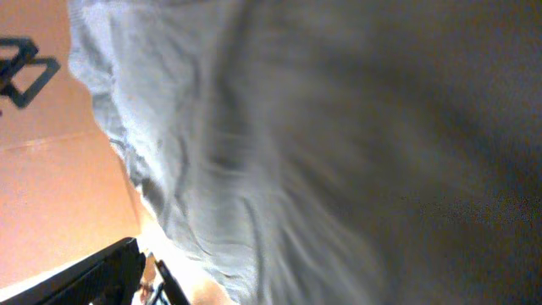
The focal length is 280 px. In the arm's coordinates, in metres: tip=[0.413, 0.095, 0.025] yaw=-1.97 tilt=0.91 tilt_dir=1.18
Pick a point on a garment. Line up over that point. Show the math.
Garment: pixel (320, 125)
Going straight down, the gripper lands at: (343, 209)
Gap right in the image ≈ -0.016 m
Gap up in the image ≈ 0.033 m
Image right, in the arm's axes = (cos(yaw), sin(yaw)) = (cos(-1.97), sin(-1.97)) = (-0.389, -0.921)
Image up, in the arm's axes = (-sin(yaw), cos(yaw)) = (0.921, -0.389)
Move = gap right × image right + gap up × image up = -0.016 × (-0.389, -0.921) + 0.033 × (0.921, -0.389) = (0.037, 0.002) m
New position = tip + move = (0.413, 0.095) + (0.037, 0.002) = (0.450, 0.097) m
Distance to move = √(0.037² + 0.002²) = 0.037 m
Lined up already (within 0.02 m)? 0.037 ≥ 0.02, so no
